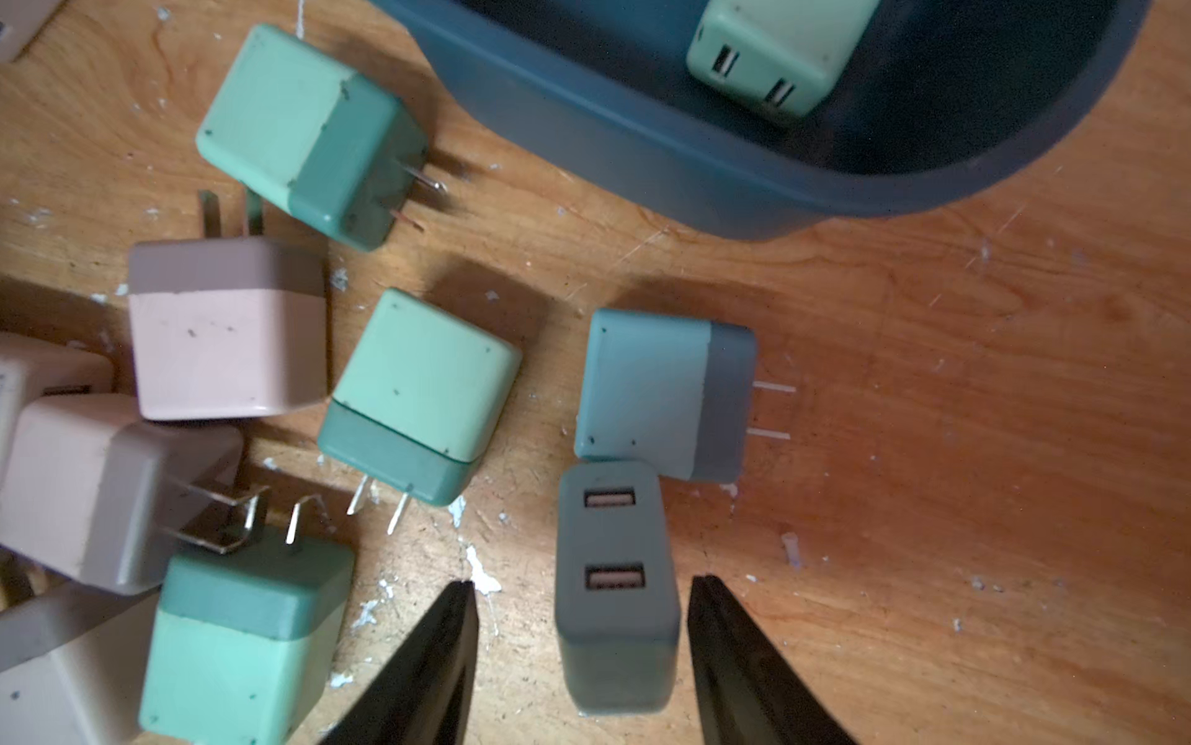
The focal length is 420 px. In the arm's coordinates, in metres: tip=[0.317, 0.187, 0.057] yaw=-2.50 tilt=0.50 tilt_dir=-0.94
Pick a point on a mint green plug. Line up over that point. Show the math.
Mint green plug: at (303, 130)
Spot straight below the gripper: (584, 601)
Offset right in the picture ≈ -0.076 m
Offset up in the picture ≈ 0.109 m
Picture right, in the arm's axes = (cos(yaw), sin(yaw)) = (cos(-2.50), sin(-2.50)) = (-0.801, -0.598)
Picture up, in the arm's axes = (-sin(yaw), cos(yaw)) = (0.598, -0.801)
Move = offset right * picture right + offset up * picture up = -0.076 * (-0.801, -0.598) + 0.109 * (0.598, -0.801) = (0.126, -0.042) m
Target = tip + move = (0.317, 0.187) + (0.126, -0.042) = (0.443, 0.145) m
Length of the move = sqrt(0.126^2 + (-0.042)^2) = 0.133 m
Lined up already (within 0.02 m)? 0.133 >= 0.02, so no
